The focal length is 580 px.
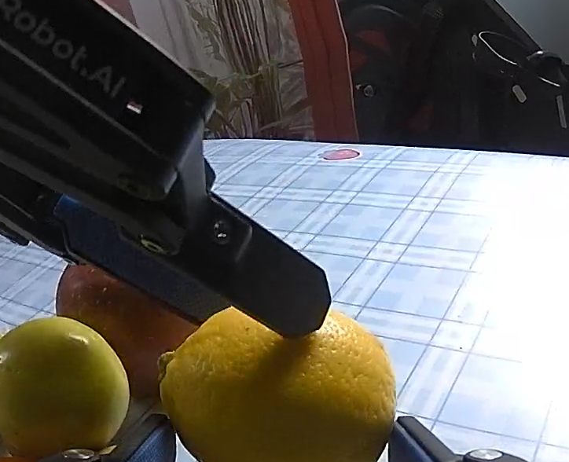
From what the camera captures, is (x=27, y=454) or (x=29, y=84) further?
(x=27, y=454)

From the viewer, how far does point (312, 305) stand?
12.8 cm

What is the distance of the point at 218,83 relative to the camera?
1027 mm

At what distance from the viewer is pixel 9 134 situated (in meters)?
0.09

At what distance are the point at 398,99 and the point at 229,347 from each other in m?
1.13

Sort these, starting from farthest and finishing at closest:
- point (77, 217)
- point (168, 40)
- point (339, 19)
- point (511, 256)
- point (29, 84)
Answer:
point (339, 19), point (168, 40), point (511, 256), point (77, 217), point (29, 84)

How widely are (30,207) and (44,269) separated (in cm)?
21.3

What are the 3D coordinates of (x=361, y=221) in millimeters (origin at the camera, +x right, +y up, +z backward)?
(41, 5, -312)

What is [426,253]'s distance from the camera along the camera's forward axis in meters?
0.27

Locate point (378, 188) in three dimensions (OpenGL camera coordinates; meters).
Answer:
(0.055, 0.026, -0.345)

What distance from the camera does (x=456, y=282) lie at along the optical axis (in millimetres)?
244

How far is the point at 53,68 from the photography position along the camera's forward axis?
7.6 centimetres

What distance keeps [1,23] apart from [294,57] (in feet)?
3.46

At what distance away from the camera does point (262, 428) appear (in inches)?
4.83

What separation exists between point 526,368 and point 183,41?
90.9 centimetres

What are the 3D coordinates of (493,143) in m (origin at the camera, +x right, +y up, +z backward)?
(0.407, 0.176, -1.093)

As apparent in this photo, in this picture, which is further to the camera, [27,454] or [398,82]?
[398,82]

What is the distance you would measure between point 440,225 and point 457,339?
0.09 meters

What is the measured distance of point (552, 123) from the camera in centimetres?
88.5

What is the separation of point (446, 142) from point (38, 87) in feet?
3.73

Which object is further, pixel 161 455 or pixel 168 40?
pixel 168 40

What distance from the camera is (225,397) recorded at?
0.409ft

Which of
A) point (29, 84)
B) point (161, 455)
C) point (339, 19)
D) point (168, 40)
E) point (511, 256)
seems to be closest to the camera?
point (29, 84)
